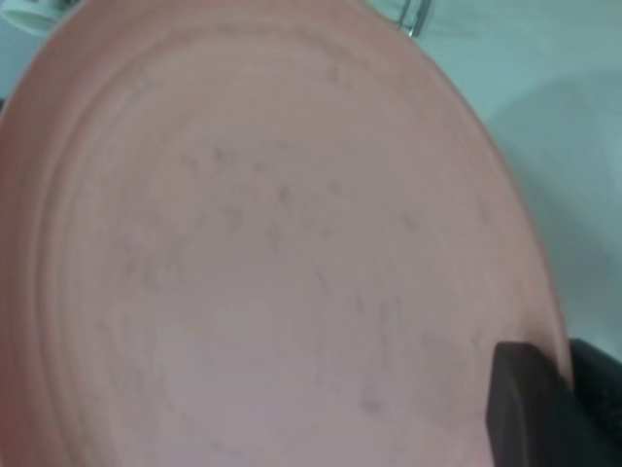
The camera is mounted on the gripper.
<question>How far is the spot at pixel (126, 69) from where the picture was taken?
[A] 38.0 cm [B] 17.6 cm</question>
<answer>B</answer>
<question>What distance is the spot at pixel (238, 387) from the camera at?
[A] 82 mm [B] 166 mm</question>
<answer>B</answer>
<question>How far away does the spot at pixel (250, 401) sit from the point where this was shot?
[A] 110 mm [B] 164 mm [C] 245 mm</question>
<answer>B</answer>
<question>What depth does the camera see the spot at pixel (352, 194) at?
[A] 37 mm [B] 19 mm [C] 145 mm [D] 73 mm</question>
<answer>C</answer>
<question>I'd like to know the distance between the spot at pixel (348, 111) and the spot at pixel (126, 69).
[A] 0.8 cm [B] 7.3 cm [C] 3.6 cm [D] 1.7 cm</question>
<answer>B</answer>
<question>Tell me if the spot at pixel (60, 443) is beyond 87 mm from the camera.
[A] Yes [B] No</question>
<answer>A</answer>
